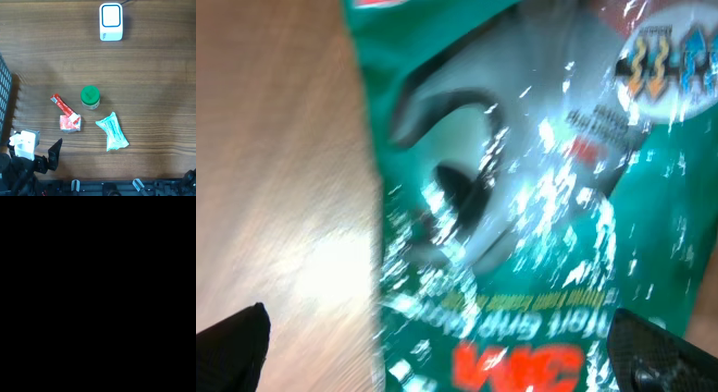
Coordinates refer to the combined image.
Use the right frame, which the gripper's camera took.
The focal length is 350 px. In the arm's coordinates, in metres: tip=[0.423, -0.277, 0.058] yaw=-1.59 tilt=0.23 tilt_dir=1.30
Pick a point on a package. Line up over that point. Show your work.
Package: pixel (551, 185)
Spot straight below the gripper: (474, 218)
Error right in the image: about 0.030 m
Error up in the image: about 0.023 m
Image right, in the arm's axes = (cos(yaw), sin(yaw)) = (cos(-1.59), sin(-1.59)) = (-0.019, -1.000)
Image up, in the arm's axes = (-sin(yaw), cos(yaw)) = (1.000, -0.019)
Move = error right * image right + error up * image up = 0.030 * (-0.019, -1.000) + 0.023 * (1.000, -0.019) = (0.022, -0.030) m
New position = tip + move = (0.423, -0.277) + (0.022, -0.030) = (0.445, -0.307) m
Distance to move = sqrt(0.022^2 + (-0.030)^2) = 0.037 m
Lined up to begin with (within 0.02 m)? 0.037 >= 0.02, so no
